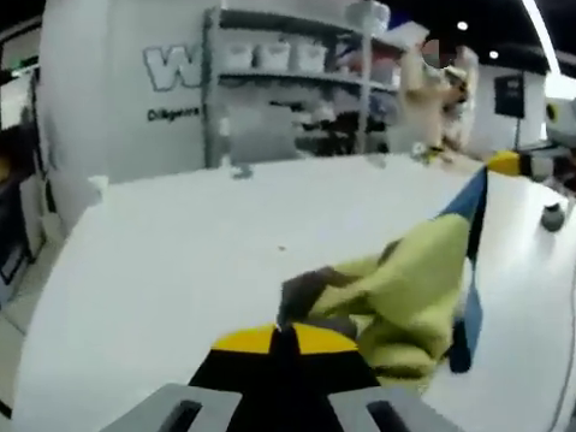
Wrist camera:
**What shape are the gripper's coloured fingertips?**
They are wide and flat with rounded outer edges.

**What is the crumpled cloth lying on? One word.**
Table

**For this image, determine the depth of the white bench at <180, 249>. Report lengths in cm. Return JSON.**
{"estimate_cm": 29.3}

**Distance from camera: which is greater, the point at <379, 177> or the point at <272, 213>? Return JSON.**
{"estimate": "point at <379, 177>"}

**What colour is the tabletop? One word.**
White

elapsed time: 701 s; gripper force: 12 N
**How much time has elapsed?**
701 s

